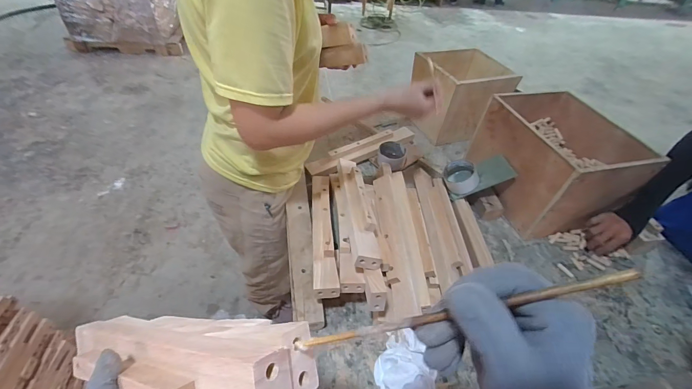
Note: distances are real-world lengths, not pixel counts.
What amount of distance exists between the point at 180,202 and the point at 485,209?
1.630m

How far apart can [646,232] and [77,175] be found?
8.867 feet

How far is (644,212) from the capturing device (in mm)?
744

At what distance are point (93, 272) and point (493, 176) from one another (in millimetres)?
1817

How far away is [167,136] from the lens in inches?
85.73

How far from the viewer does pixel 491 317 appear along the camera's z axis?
0.154 metres

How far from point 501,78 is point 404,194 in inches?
22.15

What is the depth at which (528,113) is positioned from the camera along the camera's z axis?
1.040 m

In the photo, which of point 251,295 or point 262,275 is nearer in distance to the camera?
point 262,275

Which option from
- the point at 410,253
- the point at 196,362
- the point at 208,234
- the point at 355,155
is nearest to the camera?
the point at 196,362

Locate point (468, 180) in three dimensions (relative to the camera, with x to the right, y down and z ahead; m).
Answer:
(0.318, -0.037, 0.818)

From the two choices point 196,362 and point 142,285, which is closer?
point 196,362

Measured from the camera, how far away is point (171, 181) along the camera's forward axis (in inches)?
74.24

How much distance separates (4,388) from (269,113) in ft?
3.235

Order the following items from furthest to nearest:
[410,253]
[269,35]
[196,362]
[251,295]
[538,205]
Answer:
[251,295] → [538,205] → [410,253] → [269,35] → [196,362]

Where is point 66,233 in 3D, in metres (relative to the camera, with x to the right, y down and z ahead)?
(-1.472, 0.204, 1.661)

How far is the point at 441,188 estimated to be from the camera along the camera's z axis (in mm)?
842

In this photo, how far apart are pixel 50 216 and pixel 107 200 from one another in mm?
273

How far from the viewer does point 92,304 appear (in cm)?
135.5

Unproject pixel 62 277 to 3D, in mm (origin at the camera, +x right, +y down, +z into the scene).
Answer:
(-1351, 396, 1499)

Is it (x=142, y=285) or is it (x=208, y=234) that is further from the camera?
(x=208, y=234)

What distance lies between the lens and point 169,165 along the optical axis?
1993 millimetres

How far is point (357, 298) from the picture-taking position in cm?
67.1
